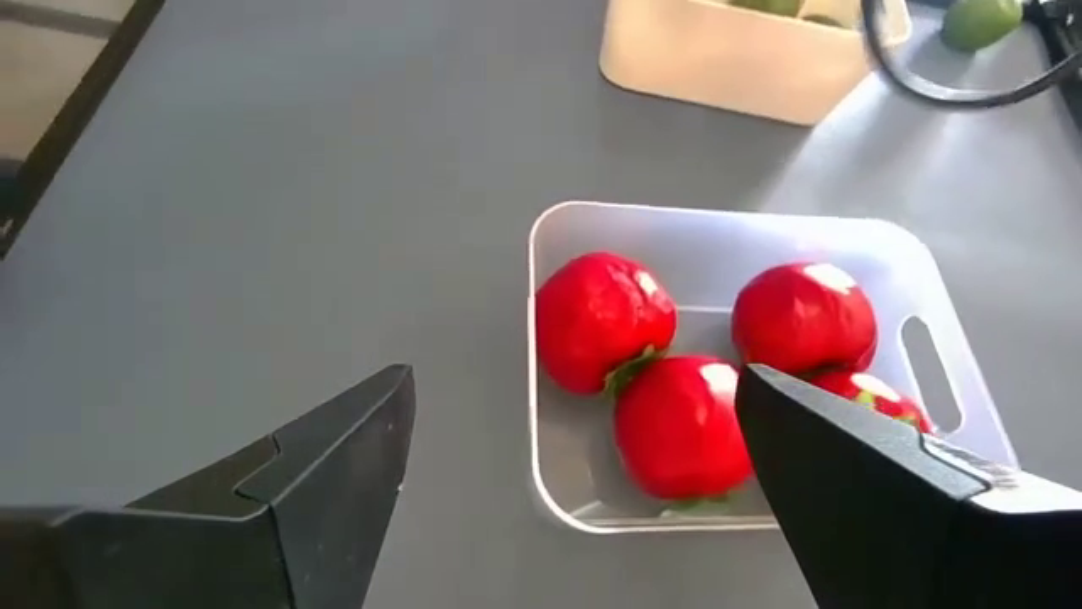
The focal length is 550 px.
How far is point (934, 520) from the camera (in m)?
0.061
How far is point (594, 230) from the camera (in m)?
0.261
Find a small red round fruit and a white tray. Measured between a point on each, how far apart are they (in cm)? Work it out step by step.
Small red round fruit: at (602, 303), depth ≈ 24.4 cm
White tray: at (731, 244), depth ≈ 27.7 cm
Difference across the image ≈ 7.5 cm
Depth difference = 27.7 - 24.4 = 3.3 cm
Total distance = sqrt(difference across the image^2 + depth difference^2) = sqrt(7.5^2 + 3.3^2) = 8.2 cm
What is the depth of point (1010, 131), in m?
0.452
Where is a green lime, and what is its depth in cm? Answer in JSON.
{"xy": [983, 26], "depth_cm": 46.1}
